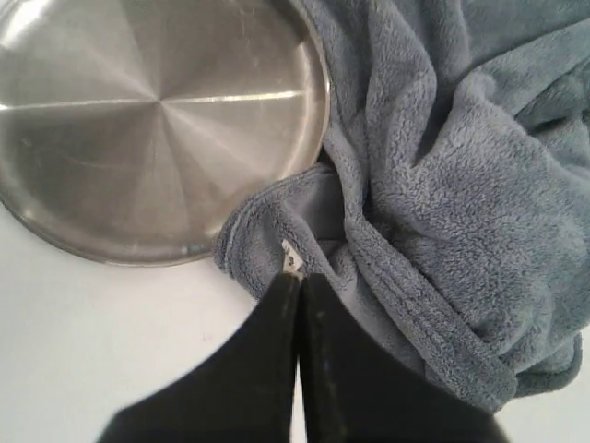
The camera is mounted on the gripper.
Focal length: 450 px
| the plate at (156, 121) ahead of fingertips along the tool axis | 9.7 inches |
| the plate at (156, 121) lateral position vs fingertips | Left 4.1 inches |
